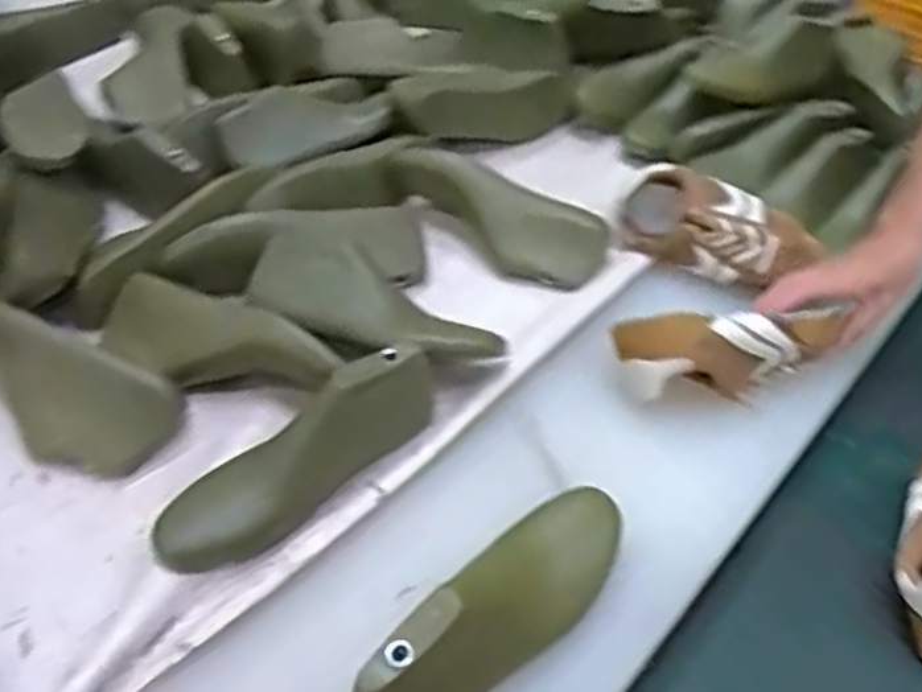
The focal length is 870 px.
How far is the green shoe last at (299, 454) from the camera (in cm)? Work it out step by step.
Opposite edges: (163, 565), (427, 357)
Real span ≈ 25.5 cm
Span in pixels = √((427 - 163)² + (565 - 357)²) = 336 px
Distance from the camera = focal length × real span / span in pixels = 870 × 25.5 / 336 = 66.0 cm
